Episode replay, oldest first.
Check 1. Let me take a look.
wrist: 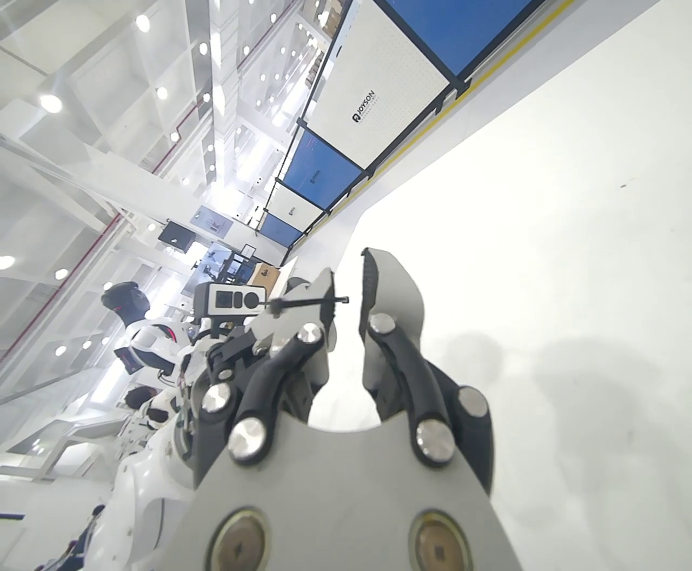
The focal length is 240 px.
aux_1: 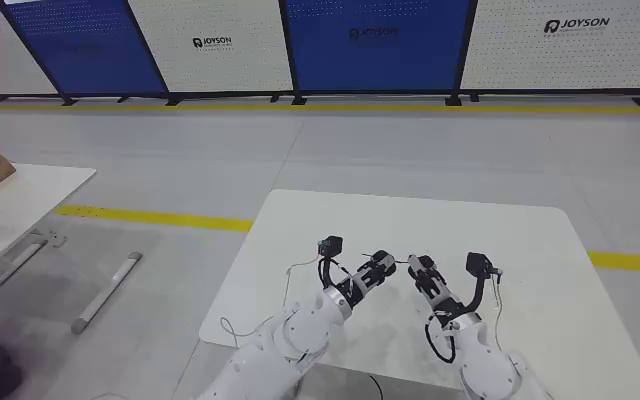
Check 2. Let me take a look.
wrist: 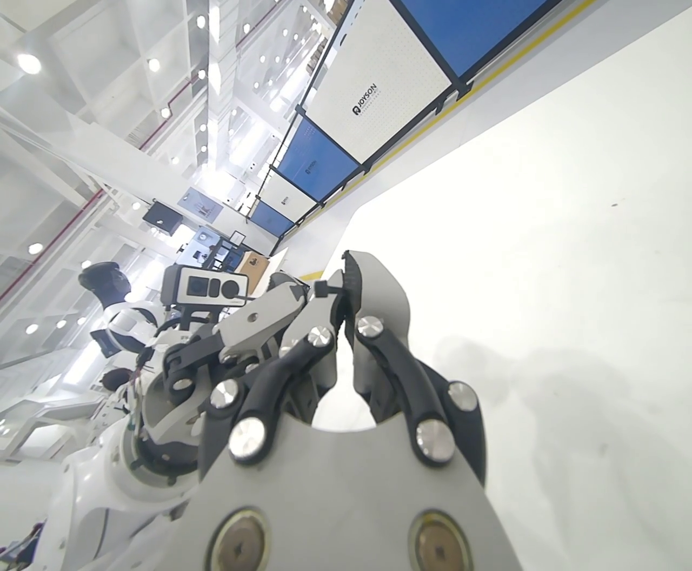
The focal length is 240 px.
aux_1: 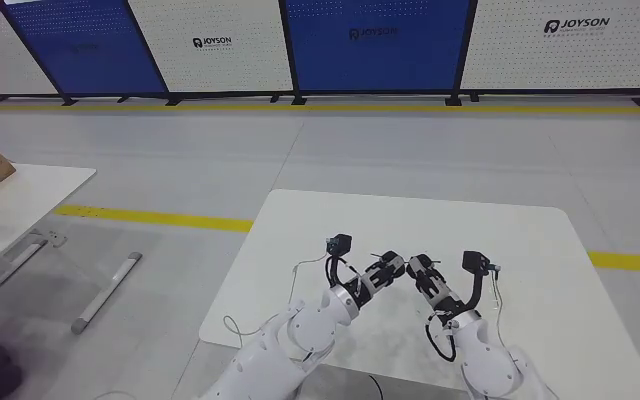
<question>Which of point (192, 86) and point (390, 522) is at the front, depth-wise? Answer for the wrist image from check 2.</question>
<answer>point (390, 522)</answer>
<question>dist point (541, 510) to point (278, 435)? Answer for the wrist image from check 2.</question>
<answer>0.18 meters</answer>
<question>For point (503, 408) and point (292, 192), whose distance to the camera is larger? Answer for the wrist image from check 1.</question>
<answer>point (292, 192)</answer>
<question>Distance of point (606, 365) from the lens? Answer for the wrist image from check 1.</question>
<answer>0.15 meters</answer>
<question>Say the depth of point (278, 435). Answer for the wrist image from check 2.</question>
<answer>0.06 meters</answer>
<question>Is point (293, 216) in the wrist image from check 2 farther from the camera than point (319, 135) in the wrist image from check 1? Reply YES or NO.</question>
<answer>YES</answer>
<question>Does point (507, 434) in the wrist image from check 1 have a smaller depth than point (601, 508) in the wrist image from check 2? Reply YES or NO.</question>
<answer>NO</answer>
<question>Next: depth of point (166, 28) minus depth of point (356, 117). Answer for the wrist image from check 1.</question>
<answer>1.07 meters</answer>
